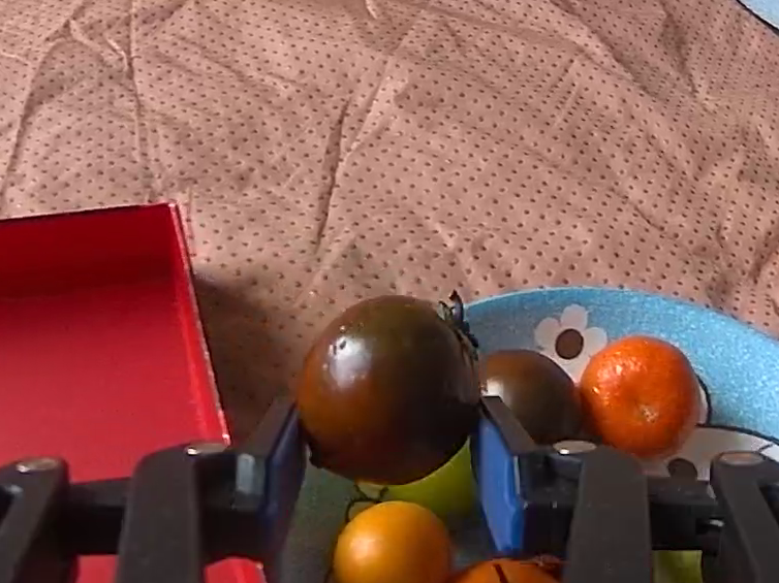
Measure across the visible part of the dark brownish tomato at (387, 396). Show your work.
True size ≈ 3.4 cm
Edges: (354, 305), (417, 479)
Size in the image = √((417 - 354)² + (479 - 305)²) = 185 px
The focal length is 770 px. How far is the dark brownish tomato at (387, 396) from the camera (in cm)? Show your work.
Distance from the camera = focal length · true size / size in the image = 770 · 3.4 / 185 = 14.2 cm
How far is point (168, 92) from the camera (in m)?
0.35
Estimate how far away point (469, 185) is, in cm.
32.2
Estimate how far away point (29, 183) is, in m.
0.30
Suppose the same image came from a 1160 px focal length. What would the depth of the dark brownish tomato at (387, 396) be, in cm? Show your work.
Distance from the camera = focal length · true size / size in the image = 1160 · 3.4 / 185 = 21.3 cm
